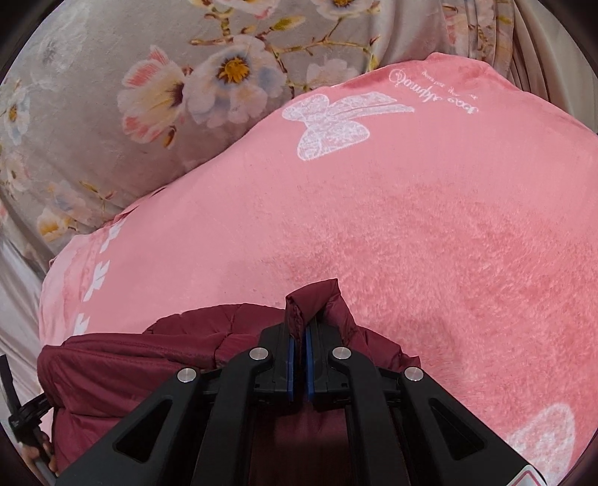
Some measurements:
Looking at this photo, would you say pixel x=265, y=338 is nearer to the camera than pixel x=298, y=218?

Yes.

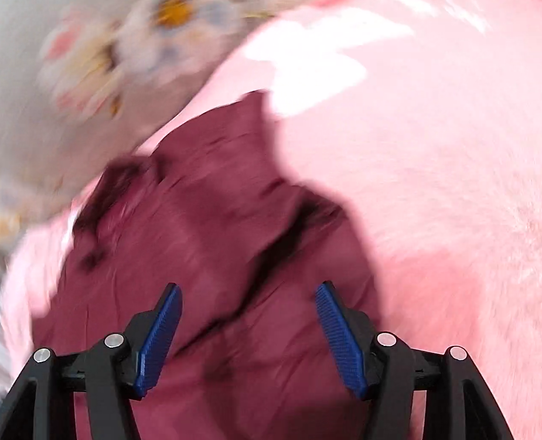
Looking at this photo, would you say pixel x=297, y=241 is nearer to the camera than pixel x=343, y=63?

Yes.

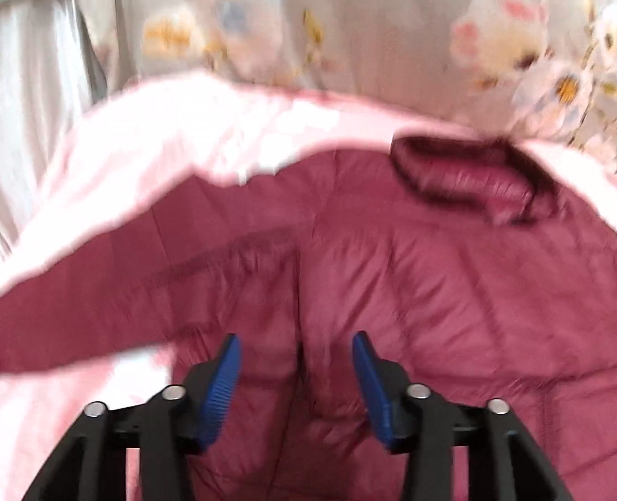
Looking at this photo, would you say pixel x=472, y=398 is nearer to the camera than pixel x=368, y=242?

Yes.

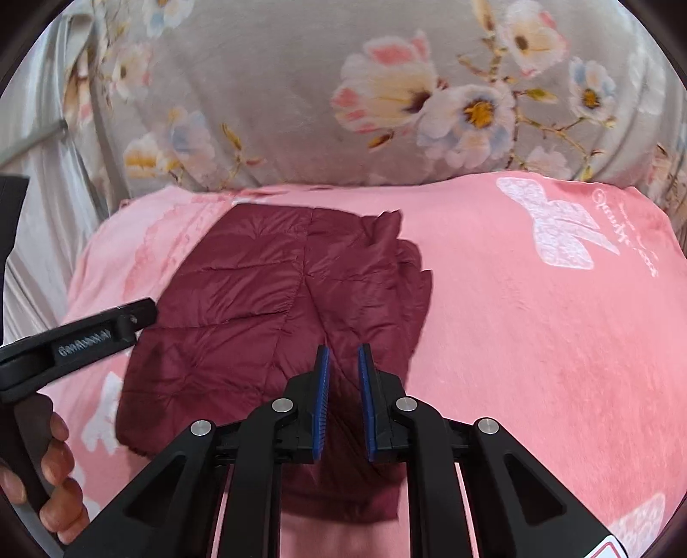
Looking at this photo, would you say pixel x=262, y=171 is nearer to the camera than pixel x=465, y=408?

No.

